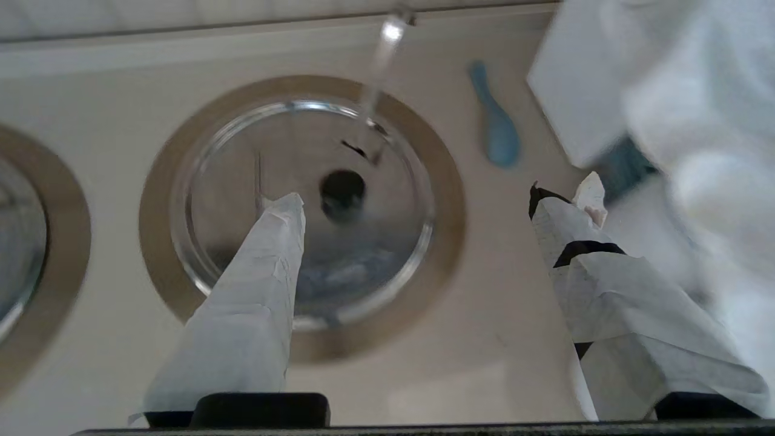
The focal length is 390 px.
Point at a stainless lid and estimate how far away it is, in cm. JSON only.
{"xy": [375, 242], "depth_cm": 38.3}
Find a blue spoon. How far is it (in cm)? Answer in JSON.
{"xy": [498, 129], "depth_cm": 43.7}
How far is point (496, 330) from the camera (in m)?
0.361
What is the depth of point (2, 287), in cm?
32.7
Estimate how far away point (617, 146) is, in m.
0.391
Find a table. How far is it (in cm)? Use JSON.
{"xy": [496, 363], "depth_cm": 34.8}
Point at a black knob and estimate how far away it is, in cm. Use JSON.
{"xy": [342, 191], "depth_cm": 38.1}
